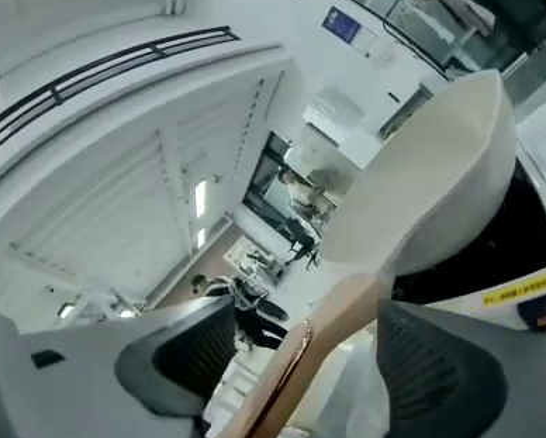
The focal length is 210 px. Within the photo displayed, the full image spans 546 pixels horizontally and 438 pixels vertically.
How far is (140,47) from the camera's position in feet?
6.523

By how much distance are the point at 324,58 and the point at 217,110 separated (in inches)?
63.10

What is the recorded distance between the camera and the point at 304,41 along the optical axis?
7.345ft

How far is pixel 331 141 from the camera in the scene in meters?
2.705

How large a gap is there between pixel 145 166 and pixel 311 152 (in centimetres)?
222.3

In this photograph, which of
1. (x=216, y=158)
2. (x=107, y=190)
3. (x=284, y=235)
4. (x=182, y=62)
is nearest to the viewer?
(x=182, y=62)

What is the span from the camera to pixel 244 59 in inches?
84.29

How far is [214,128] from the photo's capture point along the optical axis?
302.7 cm

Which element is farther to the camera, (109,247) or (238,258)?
(238,258)

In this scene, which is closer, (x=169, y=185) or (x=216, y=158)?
(x=169, y=185)

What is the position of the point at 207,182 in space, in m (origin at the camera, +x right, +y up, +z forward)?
(-1.045, 0.568, 3.333)

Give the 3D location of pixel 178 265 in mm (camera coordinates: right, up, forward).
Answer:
(-2504, -1232, 5480)

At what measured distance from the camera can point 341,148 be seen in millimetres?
2605

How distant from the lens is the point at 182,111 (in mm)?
1855

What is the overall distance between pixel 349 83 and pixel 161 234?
4.161 metres

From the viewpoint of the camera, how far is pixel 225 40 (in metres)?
2.542

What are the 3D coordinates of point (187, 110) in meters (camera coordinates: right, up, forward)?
(-0.861, 1.041, 1.906)

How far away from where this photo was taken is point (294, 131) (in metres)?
3.424

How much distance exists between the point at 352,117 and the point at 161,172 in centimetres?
261.8

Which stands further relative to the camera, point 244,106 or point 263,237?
point 263,237

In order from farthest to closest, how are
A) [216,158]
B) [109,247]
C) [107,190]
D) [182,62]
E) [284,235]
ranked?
[284,235]
[216,158]
[109,247]
[107,190]
[182,62]

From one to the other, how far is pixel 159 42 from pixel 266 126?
7.167ft

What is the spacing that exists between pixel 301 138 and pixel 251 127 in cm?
138.7
